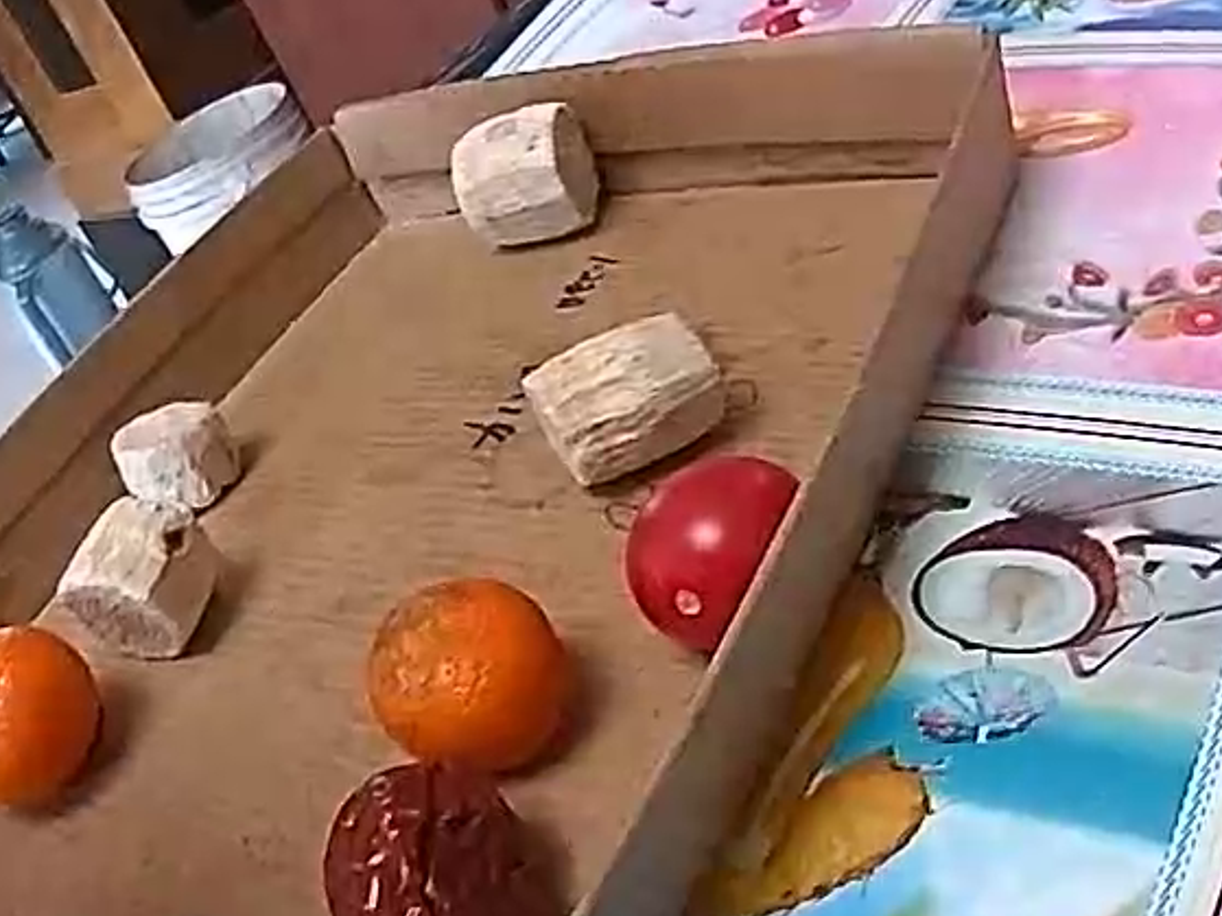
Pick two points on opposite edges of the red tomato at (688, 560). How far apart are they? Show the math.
Physical span ≈ 3.0 cm
Edges: (653, 629), (743, 456)
Span in the image = √((743 - 653)² + (629 - 456)²) = 195 px
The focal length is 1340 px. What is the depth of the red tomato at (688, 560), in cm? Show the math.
Distance from the camera = focal length · physical span / span in the image = 1340 · 3.0 / 195 = 20.6 cm
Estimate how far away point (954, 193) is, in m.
0.24
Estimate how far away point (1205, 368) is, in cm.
22.6
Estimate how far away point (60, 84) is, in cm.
215.0
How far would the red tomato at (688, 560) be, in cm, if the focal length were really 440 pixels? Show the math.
Distance from the camera = focal length · physical span / span in the image = 440 · 3.0 / 195 = 6.8 cm
